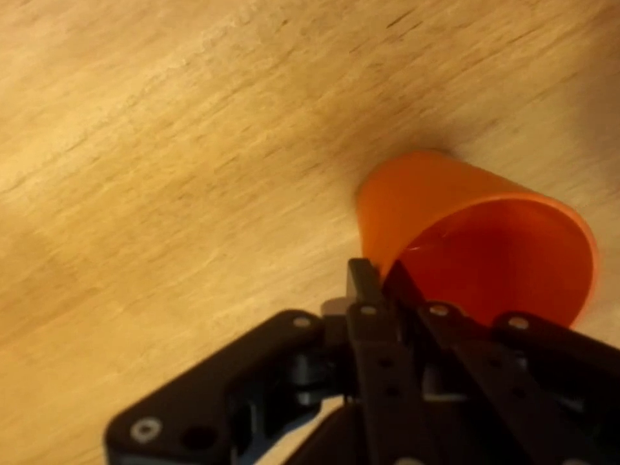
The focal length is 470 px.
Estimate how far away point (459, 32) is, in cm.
20.0
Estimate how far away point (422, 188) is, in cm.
17.3
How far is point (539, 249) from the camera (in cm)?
18.6
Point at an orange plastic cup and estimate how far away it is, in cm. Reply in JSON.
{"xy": [490, 244], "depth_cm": 21.0}
